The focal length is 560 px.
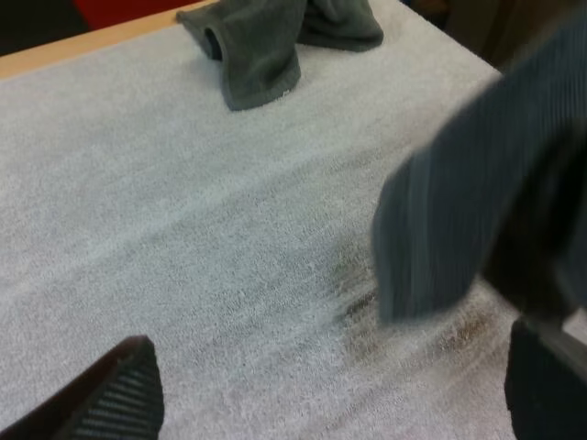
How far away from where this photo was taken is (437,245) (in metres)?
0.275

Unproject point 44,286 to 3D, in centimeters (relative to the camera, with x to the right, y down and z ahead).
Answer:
(-21.2, 4.6, 45.8)

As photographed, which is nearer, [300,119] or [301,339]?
[301,339]

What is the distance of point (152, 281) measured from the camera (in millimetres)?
474

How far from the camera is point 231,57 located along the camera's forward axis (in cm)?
62.9

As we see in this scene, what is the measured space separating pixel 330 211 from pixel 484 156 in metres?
0.300

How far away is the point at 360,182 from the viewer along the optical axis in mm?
572

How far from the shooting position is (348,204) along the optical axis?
0.552 m

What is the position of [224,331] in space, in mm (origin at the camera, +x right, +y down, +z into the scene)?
(-66, 84, 457)

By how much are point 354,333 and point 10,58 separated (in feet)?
1.529

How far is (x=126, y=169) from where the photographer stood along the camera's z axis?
53.9cm

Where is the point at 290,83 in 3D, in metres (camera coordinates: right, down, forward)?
(-0.017, -0.166, 0.639)

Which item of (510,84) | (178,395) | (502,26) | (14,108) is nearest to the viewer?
(510,84)

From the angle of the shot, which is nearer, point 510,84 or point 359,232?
point 510,84

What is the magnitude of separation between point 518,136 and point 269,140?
37.4 centimetres

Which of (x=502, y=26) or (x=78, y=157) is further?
(x=502, y=26)

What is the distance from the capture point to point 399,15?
2.468 ft

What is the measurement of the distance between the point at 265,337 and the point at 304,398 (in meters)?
0.058

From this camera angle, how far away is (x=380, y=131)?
61.9cm

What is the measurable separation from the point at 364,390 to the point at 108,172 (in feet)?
1.016

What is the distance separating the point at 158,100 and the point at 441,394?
406 mm

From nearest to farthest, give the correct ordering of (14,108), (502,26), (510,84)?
(510,84), (14,108), (502,26)

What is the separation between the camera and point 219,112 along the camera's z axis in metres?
0.602
